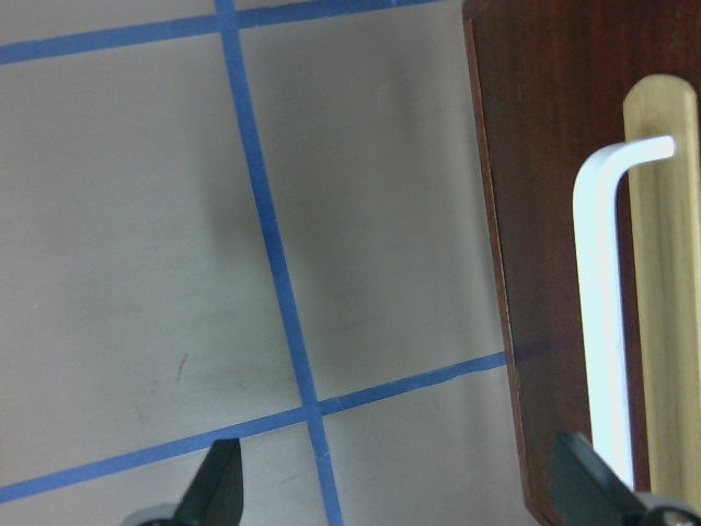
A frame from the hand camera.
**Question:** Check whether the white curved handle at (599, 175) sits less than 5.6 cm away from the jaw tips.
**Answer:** No

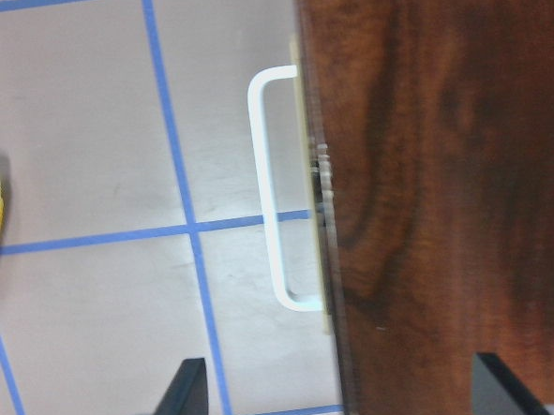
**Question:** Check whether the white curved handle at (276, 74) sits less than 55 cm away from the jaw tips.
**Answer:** Yes

